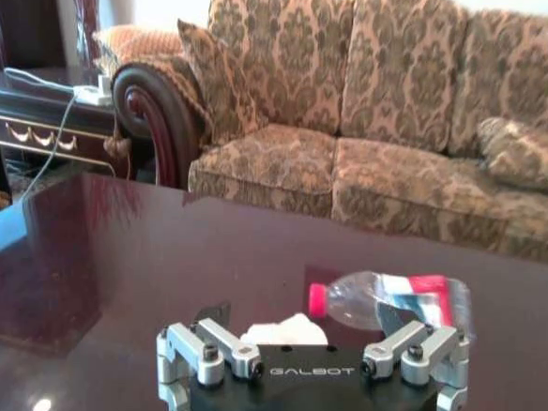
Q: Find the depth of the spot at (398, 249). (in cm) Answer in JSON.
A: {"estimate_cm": 64.7}
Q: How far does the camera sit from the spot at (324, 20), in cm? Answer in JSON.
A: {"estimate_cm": 158.2}
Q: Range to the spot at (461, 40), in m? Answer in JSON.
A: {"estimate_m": 1.485}
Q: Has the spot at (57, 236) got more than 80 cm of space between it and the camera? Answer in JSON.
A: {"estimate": false}
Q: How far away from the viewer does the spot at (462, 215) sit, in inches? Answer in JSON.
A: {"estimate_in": 39.3}
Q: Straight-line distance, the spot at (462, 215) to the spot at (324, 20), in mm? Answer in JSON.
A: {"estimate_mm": 1018}
